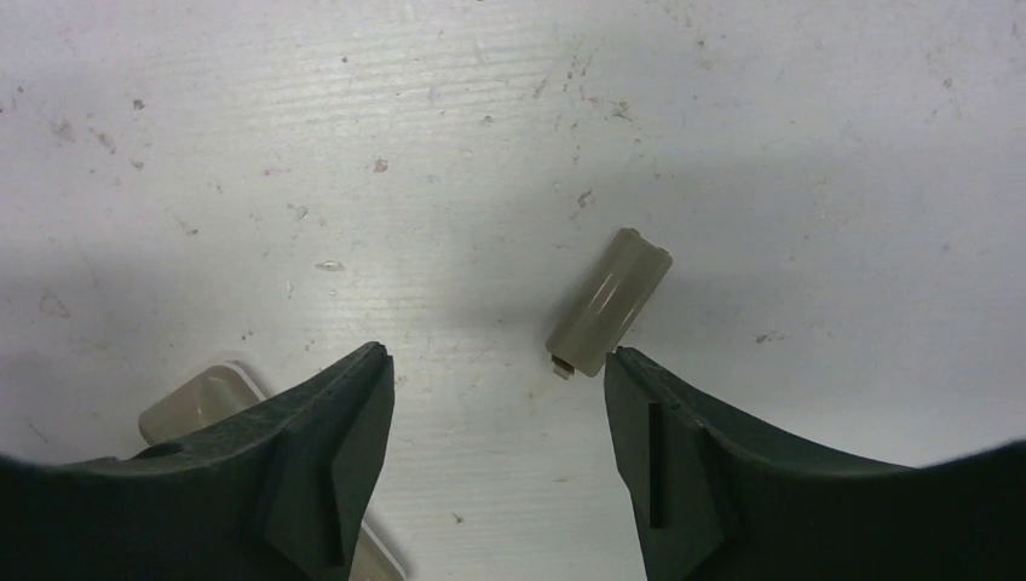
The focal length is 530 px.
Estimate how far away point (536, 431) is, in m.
0.222
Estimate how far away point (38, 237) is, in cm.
21.2
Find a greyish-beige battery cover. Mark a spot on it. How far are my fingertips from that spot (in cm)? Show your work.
Where the fingertips would meet: pixel (498, 354), depth ≈ 14.9 cm
Greyish-beige battery cover: pixel (617, 289), depth ≈ 20.0 cm
Ahead = object depth − fingertip depth = 20.0 − 14.9 = 5.1 cm
Right of the fingertips ≈ 4.4 cm
Down from the fingertips ≈ -1.8 cm
Distance = √(ahead² + right² + down²) = √(5.1² + 4.4² + (-1.8)²) = 7.0 cm
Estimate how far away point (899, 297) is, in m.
0.200
